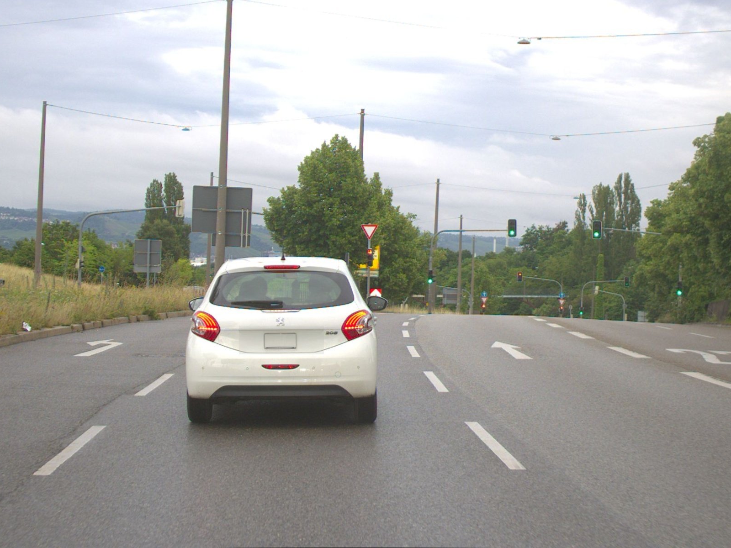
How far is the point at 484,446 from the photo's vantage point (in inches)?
486

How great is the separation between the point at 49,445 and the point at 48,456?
0.83 m

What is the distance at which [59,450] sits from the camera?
12.0 metres

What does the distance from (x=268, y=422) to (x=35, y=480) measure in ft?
8.94

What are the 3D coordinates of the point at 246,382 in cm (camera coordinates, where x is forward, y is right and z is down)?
(1263, -96, 87)

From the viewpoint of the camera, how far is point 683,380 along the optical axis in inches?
753

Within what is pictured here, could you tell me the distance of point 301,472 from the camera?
1083cm

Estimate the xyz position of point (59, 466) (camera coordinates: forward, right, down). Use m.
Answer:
(11.13, -2.18, 1.36)

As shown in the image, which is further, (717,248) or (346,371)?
(717,248)

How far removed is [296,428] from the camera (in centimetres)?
1369

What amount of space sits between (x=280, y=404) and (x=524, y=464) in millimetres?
2255

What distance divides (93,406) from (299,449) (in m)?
3.79

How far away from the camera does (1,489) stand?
9923 millimetres

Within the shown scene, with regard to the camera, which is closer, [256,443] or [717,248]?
[256,443]

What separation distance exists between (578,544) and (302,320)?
4852 mm

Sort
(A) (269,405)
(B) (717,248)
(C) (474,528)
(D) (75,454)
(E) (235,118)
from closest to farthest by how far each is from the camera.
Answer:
1. (C) (474,528)
2. (D) (75,454)
3. (A) (269,405)
4. (E) (235,118)
5. (B) (717,248)

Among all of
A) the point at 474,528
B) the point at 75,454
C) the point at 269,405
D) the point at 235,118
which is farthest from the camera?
the point at 235,118

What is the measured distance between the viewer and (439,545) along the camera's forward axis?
826 centimetres

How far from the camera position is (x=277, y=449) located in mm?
12171

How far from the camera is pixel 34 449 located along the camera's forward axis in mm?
11956

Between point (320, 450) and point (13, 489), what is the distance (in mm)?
2906

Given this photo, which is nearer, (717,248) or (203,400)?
(203,400)

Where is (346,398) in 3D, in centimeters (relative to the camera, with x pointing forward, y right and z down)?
(1264, -16, 100)
